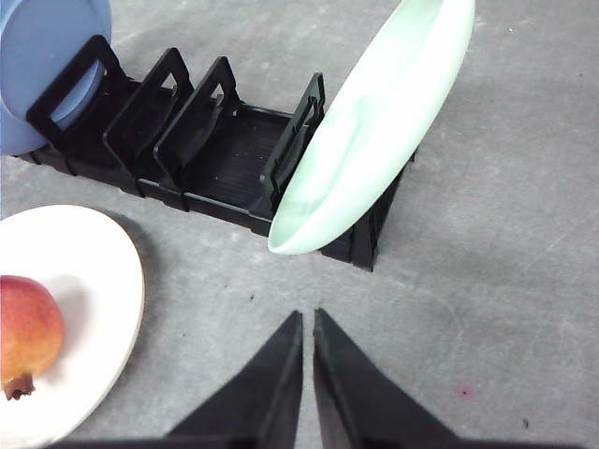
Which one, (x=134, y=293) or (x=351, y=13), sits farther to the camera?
(x=351, y=13)

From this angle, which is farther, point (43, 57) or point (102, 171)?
point (102, 171)

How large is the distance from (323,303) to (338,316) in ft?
0.048

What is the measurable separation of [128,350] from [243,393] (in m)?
0.249

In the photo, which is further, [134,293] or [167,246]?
[167,246]

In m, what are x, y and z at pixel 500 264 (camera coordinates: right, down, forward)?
(0.137, 0.029, 0.302)

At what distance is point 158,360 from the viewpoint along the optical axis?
310 mm

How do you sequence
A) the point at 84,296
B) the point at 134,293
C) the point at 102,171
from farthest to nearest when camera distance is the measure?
1. the point at 102,171
2. the point at 84,296
3. the point at 134,293

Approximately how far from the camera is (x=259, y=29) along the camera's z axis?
472 mm

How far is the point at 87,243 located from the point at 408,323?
268 mm

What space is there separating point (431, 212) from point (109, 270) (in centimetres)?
26.4

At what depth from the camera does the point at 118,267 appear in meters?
0.344

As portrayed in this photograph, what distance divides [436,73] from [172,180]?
0.227 m

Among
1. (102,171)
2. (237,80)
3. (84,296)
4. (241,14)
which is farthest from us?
(241,14)

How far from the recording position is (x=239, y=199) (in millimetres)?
358

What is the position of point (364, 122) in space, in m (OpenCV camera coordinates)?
(0.042, -0.075, 0.314)

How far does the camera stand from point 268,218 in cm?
32.6

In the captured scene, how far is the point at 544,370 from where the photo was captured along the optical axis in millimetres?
266

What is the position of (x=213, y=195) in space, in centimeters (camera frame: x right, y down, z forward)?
(-8.1, -2.4, 36.5)

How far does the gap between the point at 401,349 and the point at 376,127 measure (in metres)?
0.168

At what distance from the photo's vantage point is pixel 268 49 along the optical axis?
1.490ft

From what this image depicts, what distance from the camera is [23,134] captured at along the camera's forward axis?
1.177ft

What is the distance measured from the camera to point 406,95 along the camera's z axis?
0.175 m
